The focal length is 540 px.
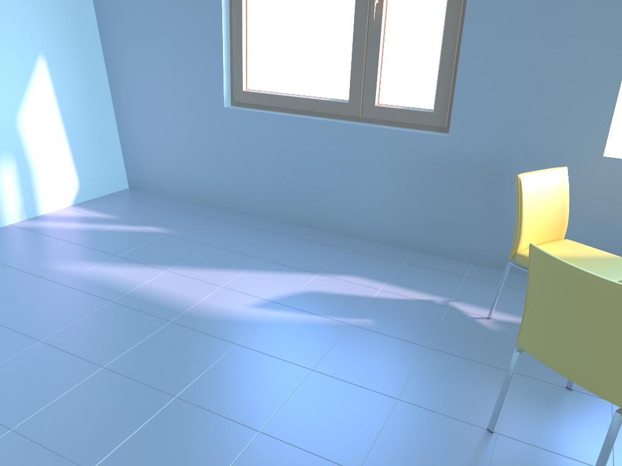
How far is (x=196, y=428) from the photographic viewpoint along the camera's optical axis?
179 centimetres

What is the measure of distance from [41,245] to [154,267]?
2.47ft

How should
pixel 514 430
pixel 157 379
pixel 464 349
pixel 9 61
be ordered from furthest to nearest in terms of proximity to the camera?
pixel 9 61
pixel 464 349
pixel 157 379
pixel 514 430

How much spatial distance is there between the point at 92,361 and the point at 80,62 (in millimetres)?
2409

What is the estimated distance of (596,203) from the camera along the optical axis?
270cm

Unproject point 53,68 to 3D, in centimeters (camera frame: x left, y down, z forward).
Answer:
(168, -107, 351)

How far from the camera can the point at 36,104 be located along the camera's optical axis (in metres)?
3.42

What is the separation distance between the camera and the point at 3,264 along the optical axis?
286 cm

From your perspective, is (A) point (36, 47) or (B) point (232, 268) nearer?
(B) point (232, 268)

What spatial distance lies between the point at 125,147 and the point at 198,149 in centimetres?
69

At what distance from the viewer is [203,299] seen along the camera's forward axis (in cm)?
260

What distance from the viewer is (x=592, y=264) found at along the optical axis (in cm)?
224

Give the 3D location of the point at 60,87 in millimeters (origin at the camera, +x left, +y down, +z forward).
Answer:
(1659, -967, 3567)

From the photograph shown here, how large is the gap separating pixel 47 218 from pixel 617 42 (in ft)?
11.0

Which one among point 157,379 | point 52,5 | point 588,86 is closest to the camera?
point 157,379

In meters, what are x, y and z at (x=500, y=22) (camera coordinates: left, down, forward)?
(-0.93, -1.03, 2.64)

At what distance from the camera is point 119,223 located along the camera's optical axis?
3.47 metres

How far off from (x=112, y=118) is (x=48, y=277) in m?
1.63

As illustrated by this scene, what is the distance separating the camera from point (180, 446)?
1.72 meters

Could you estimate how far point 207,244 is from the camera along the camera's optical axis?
3217 millimetres

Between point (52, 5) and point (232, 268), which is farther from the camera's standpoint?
point (52, 5)

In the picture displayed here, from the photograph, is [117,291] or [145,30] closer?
[117,291]

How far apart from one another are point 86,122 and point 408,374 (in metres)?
2.89
